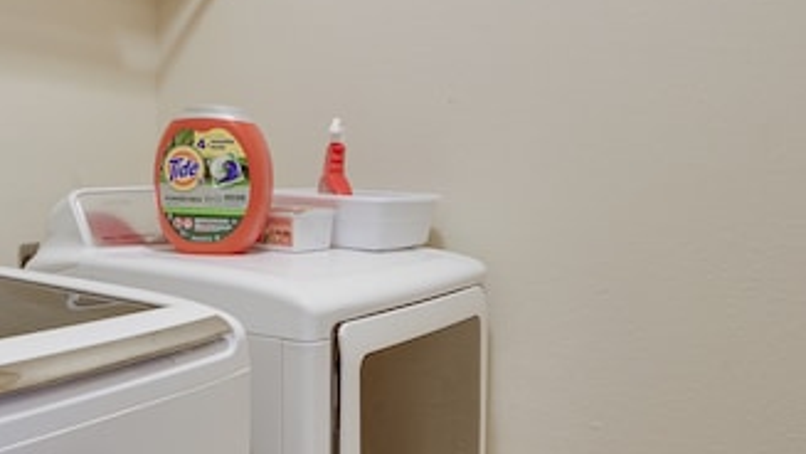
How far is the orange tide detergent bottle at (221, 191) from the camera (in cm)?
141.2
